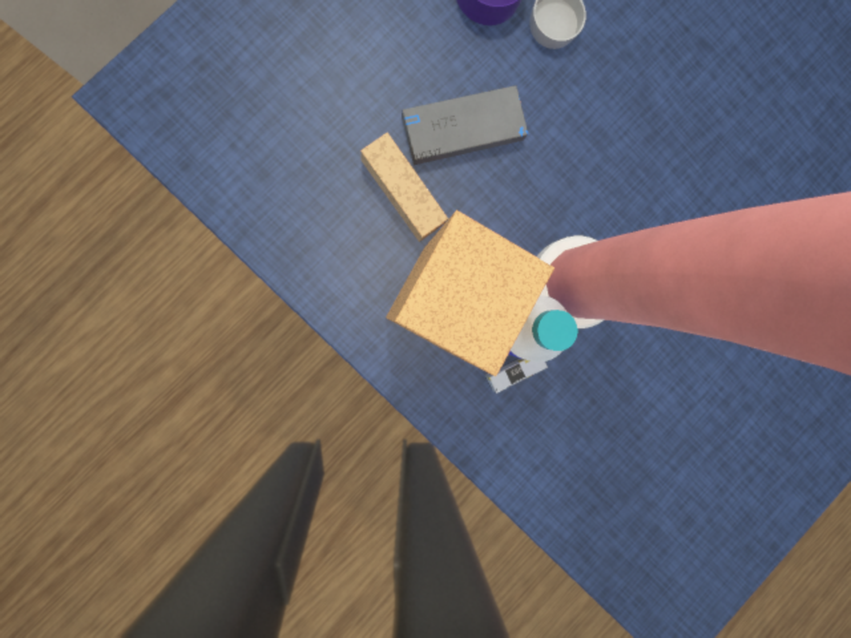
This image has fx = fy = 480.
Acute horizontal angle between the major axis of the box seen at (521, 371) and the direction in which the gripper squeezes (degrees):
26
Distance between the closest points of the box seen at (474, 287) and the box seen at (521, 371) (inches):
1.7
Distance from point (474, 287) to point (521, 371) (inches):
7.6
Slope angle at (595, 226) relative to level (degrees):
0
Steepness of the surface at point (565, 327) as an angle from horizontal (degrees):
0
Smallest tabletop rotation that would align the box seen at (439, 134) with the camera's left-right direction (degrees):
15
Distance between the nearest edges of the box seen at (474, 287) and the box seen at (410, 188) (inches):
0.3
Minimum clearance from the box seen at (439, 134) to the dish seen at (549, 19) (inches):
2.2
